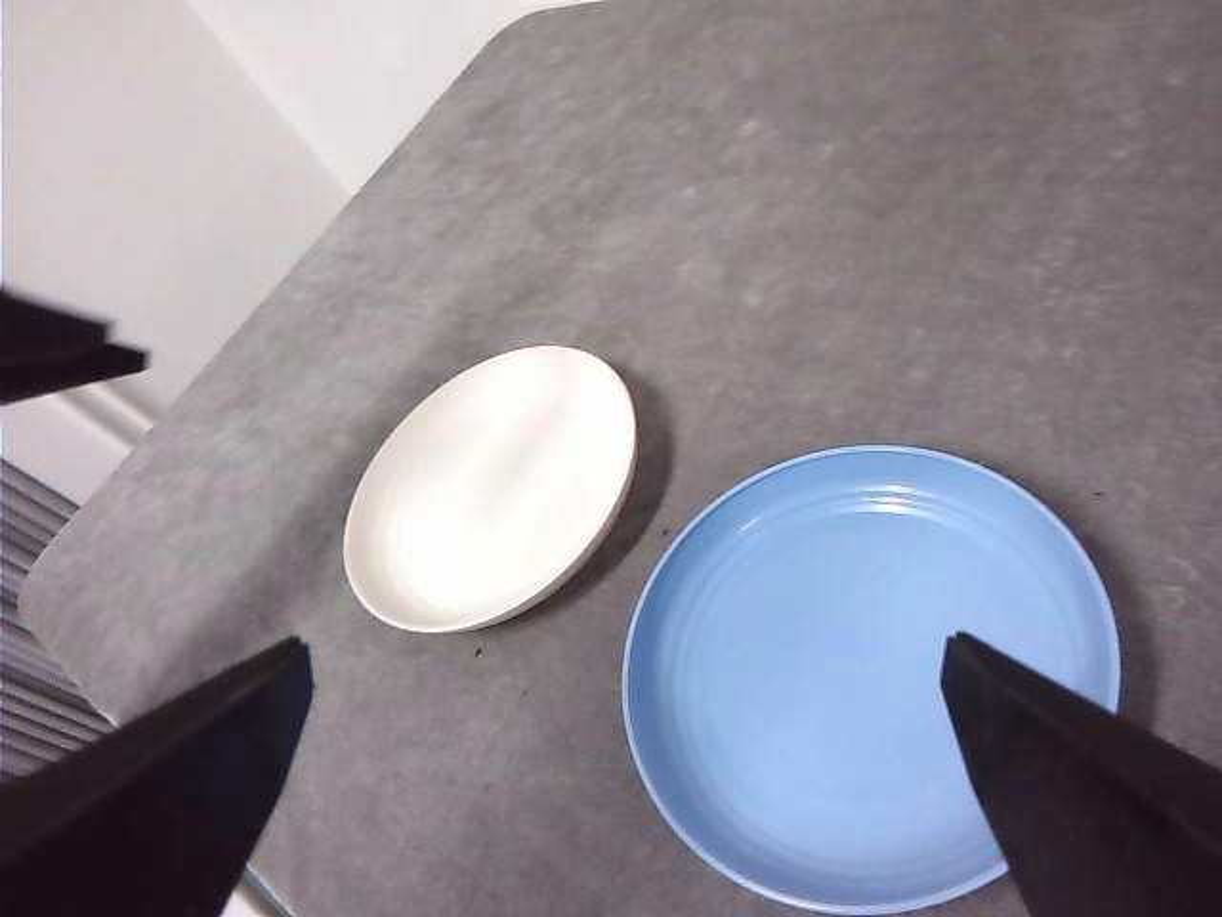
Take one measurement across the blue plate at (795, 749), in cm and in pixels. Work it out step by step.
Physical size: about 19.7 cm
Edges: (726, 873), (995, 474)
Apparent size = sqrt((995 - 726)^2 + (873 - 474)^2) = 481 px
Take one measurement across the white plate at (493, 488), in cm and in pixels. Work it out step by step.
Physical size: about 19.6 cm
Edges: (371, 612), (613, 370)
Apparent size = sqrt((613 - 371)^2 + (612 - 370)^2) = 342 px
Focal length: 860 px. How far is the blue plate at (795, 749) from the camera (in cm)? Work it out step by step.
Distance from the camera = focal length * physical size / apparent size = 860 * 19.7 / 481 = 35.2 cm
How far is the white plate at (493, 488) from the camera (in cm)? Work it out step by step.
Distance from the camera = focal length * physical size / apparent size = 860 * 19.6 / 342 = 49.3 cm
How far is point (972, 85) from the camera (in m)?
0.556
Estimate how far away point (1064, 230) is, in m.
0.457
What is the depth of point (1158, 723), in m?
0.314
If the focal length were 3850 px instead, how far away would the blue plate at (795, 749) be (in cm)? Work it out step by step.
Distance from the camera = focal length * physical size / apparent size = 3850 * 19.7 / 481 = 157.7 cm
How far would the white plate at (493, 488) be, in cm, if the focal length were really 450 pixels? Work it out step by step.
Distance from the camera = focal length * physical size / apparent size = 450 * 19.6 / 342 = 25.8 cm
